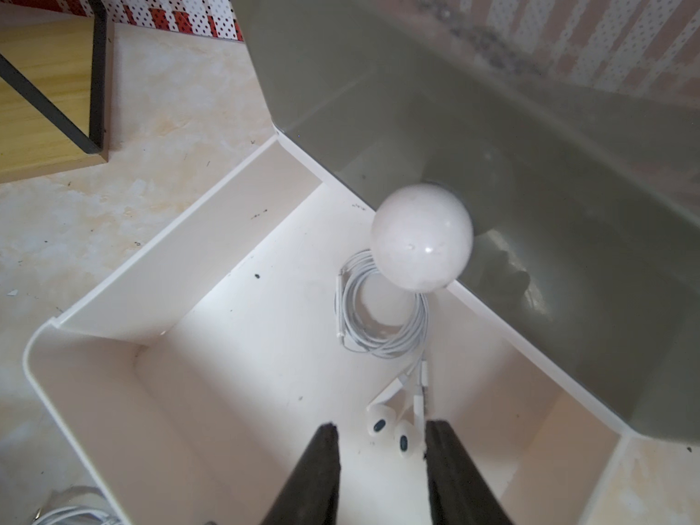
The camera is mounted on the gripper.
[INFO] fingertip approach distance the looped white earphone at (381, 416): 50 mm
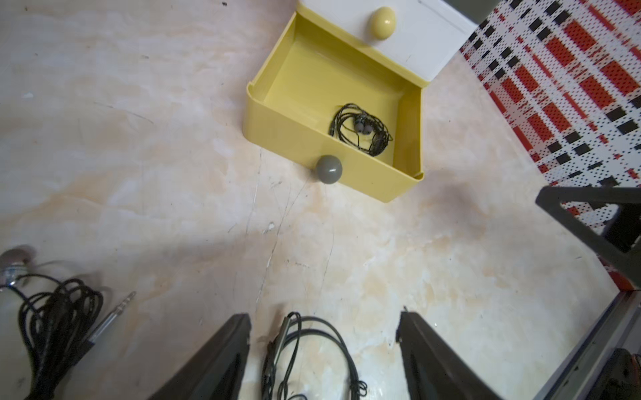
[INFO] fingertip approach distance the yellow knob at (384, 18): 233 mm
